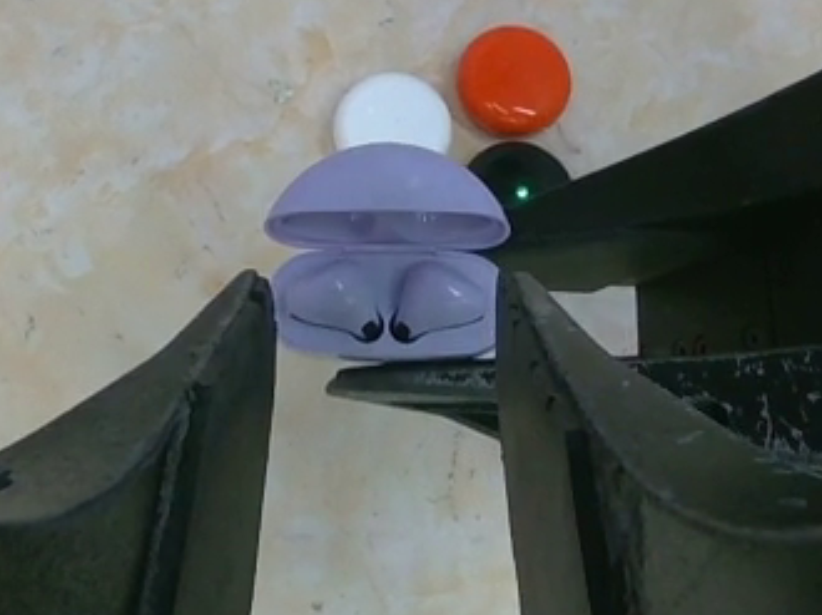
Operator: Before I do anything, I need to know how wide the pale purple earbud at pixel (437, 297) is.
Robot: ~0.015 m
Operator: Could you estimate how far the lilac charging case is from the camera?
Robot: ~0.186 m
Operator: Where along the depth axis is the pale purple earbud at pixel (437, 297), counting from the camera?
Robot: ~0.186 m
